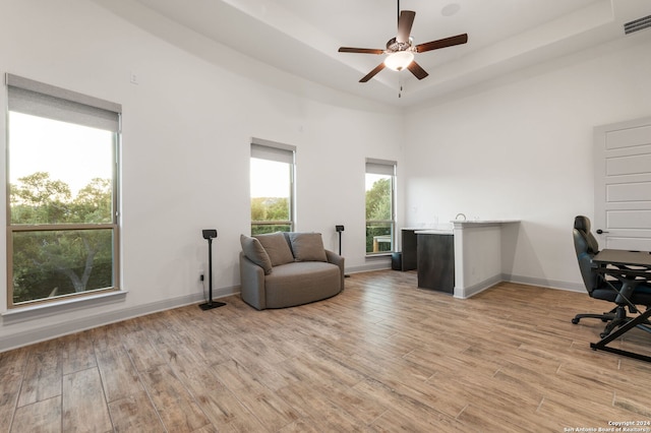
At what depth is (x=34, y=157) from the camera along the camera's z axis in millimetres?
2795

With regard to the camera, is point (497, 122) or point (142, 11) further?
point (497, 122)

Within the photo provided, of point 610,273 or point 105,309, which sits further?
point 105,309

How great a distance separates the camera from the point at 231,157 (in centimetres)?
428

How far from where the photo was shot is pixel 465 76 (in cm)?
515

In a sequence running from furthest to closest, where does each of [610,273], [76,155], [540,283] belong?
1. [540,283]
2. [76,155]
3. [610,273]

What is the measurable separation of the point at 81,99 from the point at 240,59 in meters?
2.29

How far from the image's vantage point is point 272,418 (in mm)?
1613

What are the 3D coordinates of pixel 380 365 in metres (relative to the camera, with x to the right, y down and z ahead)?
(0.44, 1.19, 2.18)

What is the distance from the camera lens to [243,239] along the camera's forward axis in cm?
392

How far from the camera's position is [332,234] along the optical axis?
5.59 m

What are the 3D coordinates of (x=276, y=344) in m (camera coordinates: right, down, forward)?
(-0.47, 1.21, 2.59)

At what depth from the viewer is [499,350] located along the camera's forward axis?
2420 mm

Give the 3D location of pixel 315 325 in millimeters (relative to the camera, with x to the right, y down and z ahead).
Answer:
(-107, 1212, 3029)

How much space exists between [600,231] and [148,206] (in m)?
6.43

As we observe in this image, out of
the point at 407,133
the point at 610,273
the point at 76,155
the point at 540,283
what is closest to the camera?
the point at 610,273

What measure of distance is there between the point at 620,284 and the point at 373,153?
450 centimetres

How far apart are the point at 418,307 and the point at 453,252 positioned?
1.11 metres

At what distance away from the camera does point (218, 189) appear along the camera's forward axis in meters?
4.13

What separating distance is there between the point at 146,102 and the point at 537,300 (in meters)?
5.91

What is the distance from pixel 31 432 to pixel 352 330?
2357mm

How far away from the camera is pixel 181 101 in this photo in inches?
149

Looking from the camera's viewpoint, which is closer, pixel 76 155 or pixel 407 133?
pixel 76 155
